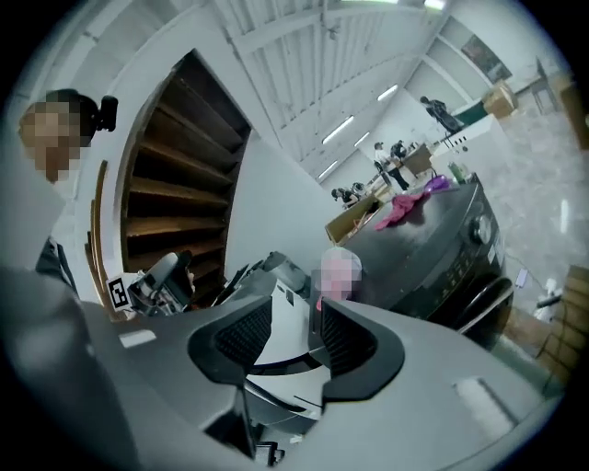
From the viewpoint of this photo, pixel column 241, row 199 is 164.7 centimetres away.
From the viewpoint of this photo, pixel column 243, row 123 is 142.2 centimetres away.
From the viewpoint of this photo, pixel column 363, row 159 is 522.4 centimetres away.
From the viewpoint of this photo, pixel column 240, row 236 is 169.9 centimetres away.
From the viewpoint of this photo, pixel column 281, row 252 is 168.4 centimetres away.
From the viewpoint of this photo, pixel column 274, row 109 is 160.3 centimetres away.
